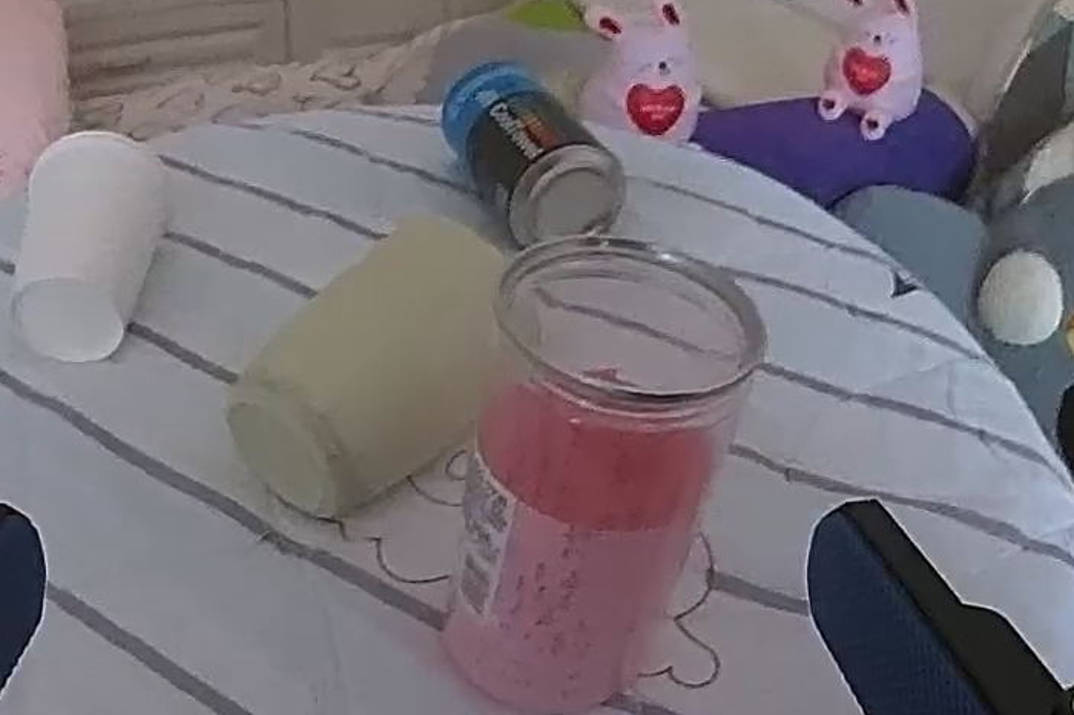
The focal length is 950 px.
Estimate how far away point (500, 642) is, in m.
0.25
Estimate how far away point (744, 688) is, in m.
0.26
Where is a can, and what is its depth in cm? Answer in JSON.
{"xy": [537, 168], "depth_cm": 44.8}
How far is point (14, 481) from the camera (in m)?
0.33
